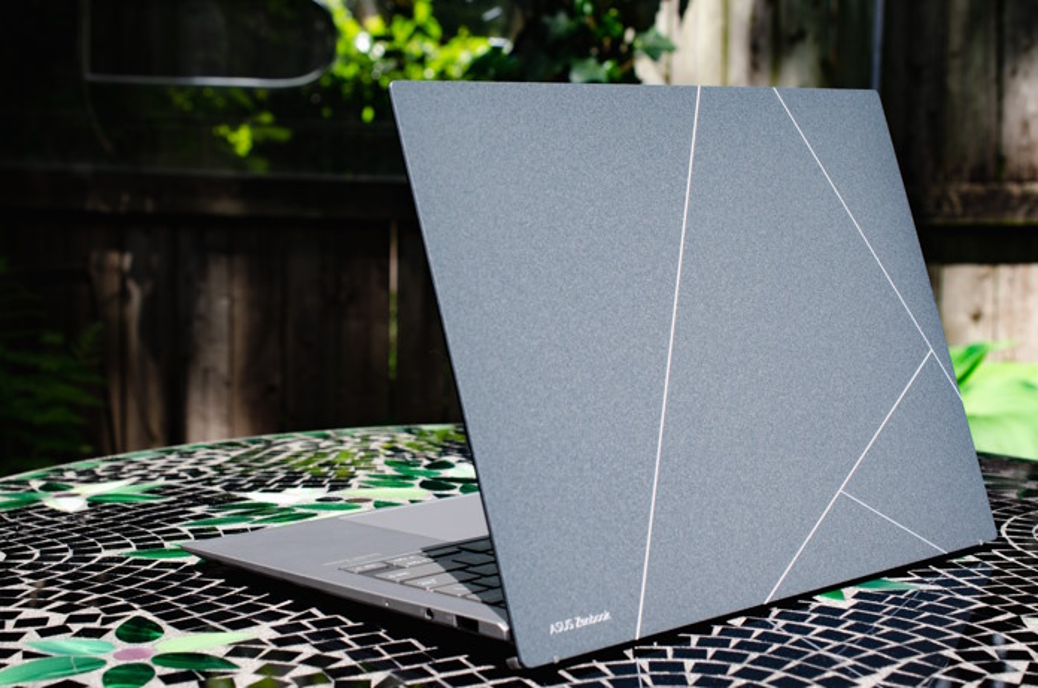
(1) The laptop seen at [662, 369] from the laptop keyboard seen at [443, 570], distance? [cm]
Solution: 11.5 centimeters.
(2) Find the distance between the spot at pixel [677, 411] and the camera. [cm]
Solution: 65.6 centimeters.
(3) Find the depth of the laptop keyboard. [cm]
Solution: 66.2 centimeters.
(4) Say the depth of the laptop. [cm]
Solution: 65.7 centimeters.
